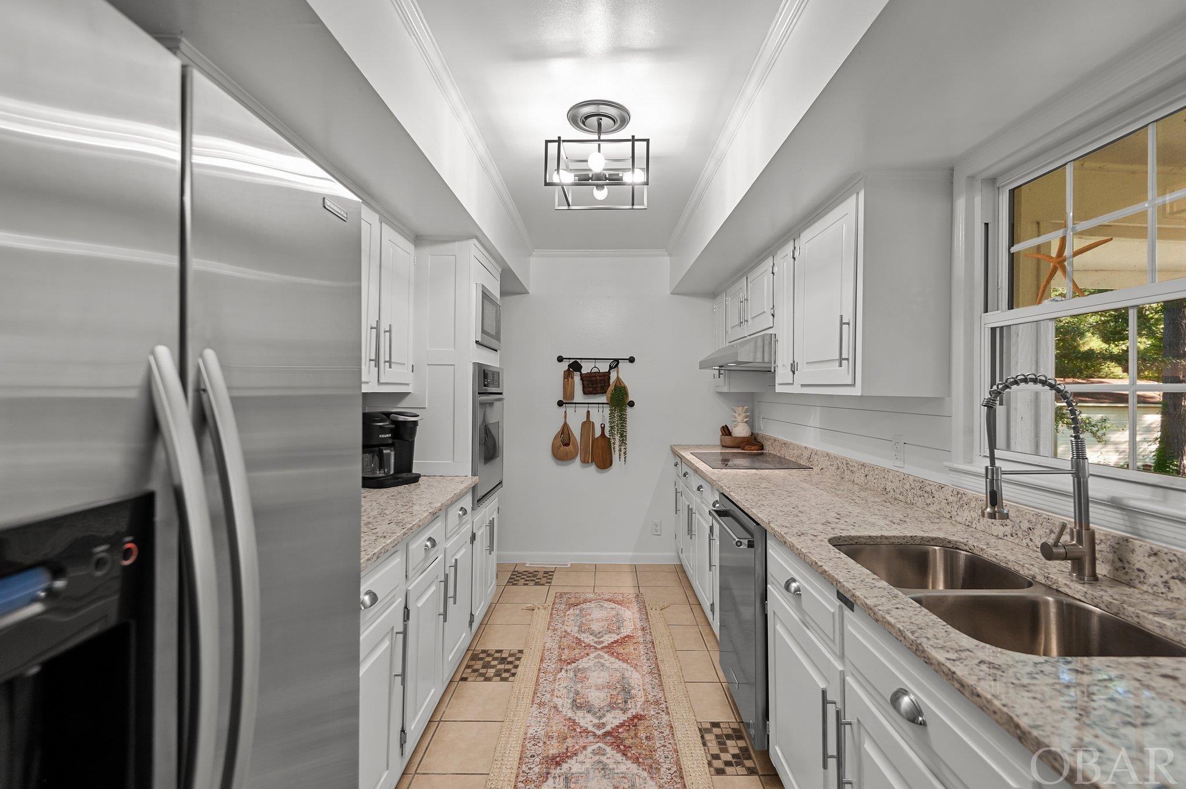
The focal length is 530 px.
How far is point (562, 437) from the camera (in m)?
4.047
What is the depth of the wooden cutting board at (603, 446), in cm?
410.2
